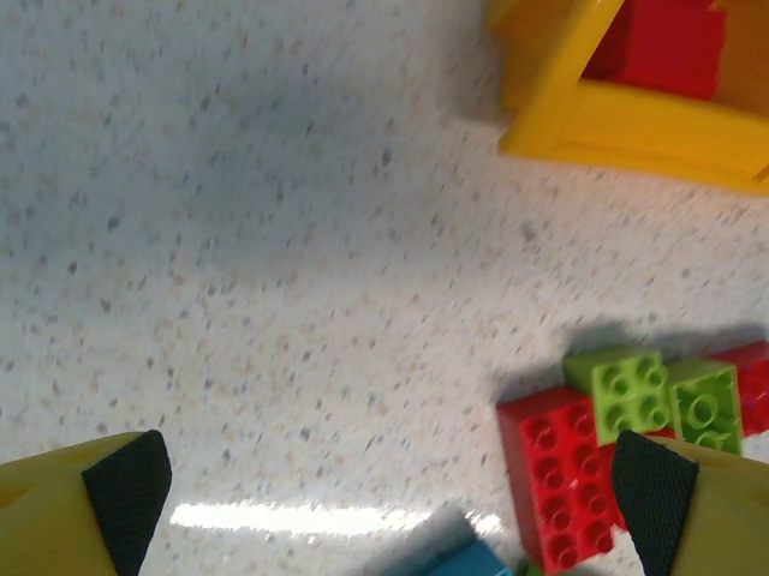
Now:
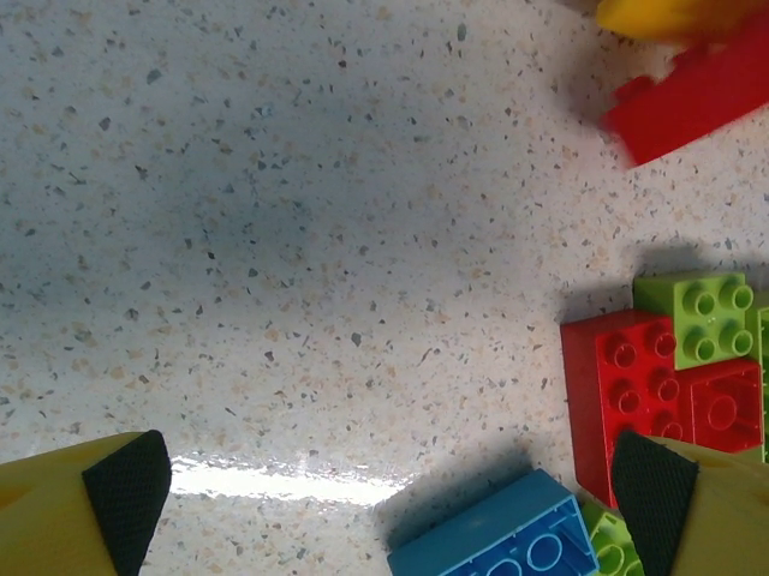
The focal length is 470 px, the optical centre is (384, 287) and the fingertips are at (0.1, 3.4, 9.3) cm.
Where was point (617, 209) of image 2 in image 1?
[542, 298]
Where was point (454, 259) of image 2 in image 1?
[391, 358]
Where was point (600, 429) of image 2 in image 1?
[531, 503]
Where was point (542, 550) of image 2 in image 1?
out of view
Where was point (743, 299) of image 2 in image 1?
[657, 378]
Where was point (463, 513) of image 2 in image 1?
out of view
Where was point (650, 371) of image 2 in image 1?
[574, 449]
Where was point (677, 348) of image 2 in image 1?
[598, 426]
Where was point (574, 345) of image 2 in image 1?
[510, 423]
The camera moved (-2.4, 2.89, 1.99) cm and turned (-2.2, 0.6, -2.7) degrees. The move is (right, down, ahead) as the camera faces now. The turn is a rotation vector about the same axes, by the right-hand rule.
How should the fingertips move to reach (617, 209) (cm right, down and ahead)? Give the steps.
Match in image 1: (542, 298)
Lens distortion: small
Corrected for the turn = (542, 298) rotated by (2.2, -0.6, 2.7) degrees = (536, 287)
Parallax in x = 536 - 617 = -81 px
Pixels from centre = 536 - 384 = 152 px
Depth = (focal length * move right - pixels from centre * move ahead) / parallax = (470 * (-2.4) - 152 * 1.99) / (-81) = (-1128 - 302.48) / (-81) = -1430.48 / (-81) = 17.7 cm
Right of the camera = (x - centre x) * depth / focal length = (617 - 384) * 17.7 / 470 = 8.8 cm
Down from the camera = (y - centre y) * depth / focal length = (209 - 287) * 17.7 / 470 = -2.9 cm
Offset = (right, down, depth) - fingertips = (8.8, -2.9, 17.7) - (0.1, 3.4, 9.3) = (8.7, -6.3, 8.4) cm
Between the fingers? no
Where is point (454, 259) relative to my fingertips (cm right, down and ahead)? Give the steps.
Match in image 1: (391, 358)
Lens distortion: small
Corrected for the turn = (391, 358) rotated by (2.2, -0.6, 2.7) degrees = (383, 340)
Parallax in y = 340 - 259 = 81 px
Pixels from centre = 340 - 287 = 53 px
Depth = (focal length * move down - pixels from centre * move ahead) / parallax = (470 * 2.89 - 53 * 1.99) / 81 = (1358.3 - 105.47) / 81 = 1252.83 / 81 = 15.5 cm
Right of the camera = (x - centre x) * depth / focal length = (454 - 384) * 15.5 / 470 = 2.3 cm
Down from the camera = (y - centre y) * depth / focal length = (259 - 287) * 15.5 / 470 = -0.9 cm
Offset = (right, down, depth) - fingertips = (2.3, -0.9, 15.5) - (0.1, 3.4, 9.3) = (2.2, -4.3, 6.2) cm
Between the fingers? no
